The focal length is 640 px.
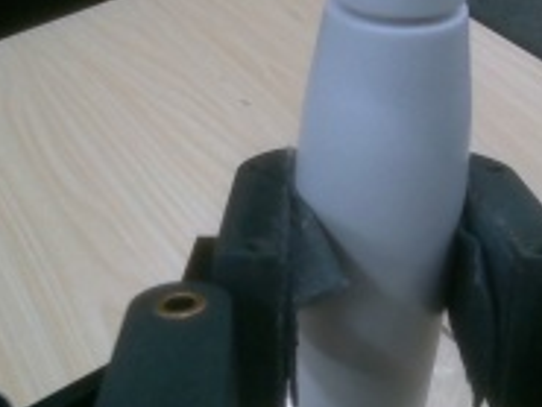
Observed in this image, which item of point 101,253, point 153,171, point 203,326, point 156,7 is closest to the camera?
point 203,326

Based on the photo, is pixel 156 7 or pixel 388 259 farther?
pixel 156 7

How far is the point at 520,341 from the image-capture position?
7.3 cm

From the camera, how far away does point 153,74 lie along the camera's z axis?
1.572ft

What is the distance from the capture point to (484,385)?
0.258ft

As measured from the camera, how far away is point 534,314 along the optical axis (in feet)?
0.236

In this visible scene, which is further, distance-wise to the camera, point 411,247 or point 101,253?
point 101,253

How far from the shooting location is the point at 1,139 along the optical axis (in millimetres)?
442

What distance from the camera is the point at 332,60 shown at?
78 millimetres

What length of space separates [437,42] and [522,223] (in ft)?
0.081

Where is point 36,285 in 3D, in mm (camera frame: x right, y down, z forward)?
(-129, 45, 364)

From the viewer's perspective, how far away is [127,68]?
0.484 m

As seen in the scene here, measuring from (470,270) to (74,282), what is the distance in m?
0.313

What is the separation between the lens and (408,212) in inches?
3.20

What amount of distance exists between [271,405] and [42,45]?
0.494 metres

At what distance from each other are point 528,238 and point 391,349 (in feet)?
0.089

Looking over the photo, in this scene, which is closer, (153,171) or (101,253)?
(101,253)

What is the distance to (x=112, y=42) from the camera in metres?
0.507

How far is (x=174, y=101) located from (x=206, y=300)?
40.2cm

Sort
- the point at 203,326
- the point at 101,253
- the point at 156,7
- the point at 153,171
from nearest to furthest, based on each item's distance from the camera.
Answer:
the point at 203,326
the point at 101,253
the point at 153,171
the point at 156,7

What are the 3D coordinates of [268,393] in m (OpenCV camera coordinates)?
(0.000, 0.022, 0.075)

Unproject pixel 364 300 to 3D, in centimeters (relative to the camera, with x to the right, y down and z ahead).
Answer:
(1.3, 1.3, 8.7)
